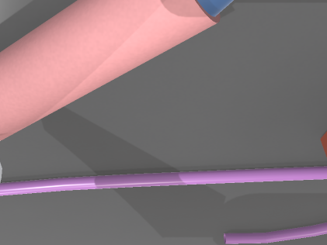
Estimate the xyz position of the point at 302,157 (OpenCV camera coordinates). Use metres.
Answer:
(0.044, 0.011, 0.144)

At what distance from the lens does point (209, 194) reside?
0.523ft

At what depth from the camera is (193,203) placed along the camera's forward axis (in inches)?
6.46

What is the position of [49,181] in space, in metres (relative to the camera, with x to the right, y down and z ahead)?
(-0.037, 0.019, 0.144)

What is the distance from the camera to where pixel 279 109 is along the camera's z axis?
0.12 metres

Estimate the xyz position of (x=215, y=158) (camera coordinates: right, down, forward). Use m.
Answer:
(0.016, 0.011, 0.142)

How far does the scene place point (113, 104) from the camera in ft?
0.39

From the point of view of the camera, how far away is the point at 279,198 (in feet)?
0.54

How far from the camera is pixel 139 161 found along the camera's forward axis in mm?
141

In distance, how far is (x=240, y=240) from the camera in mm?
183

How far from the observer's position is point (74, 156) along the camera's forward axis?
0.14 m

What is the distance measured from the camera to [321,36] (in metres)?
0.10
